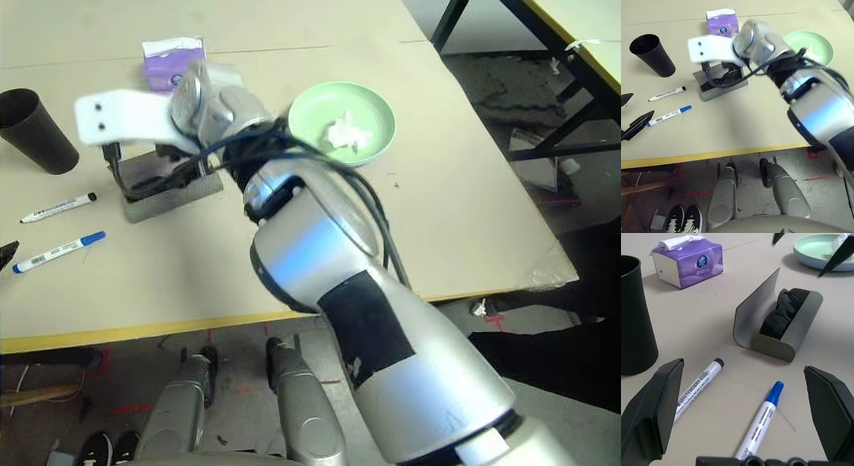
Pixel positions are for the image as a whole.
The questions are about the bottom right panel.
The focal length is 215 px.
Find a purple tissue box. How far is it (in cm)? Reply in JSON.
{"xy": [690, 263], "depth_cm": 42.1}
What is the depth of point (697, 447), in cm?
19.4
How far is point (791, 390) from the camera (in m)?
0.239
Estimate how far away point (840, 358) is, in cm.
27.3
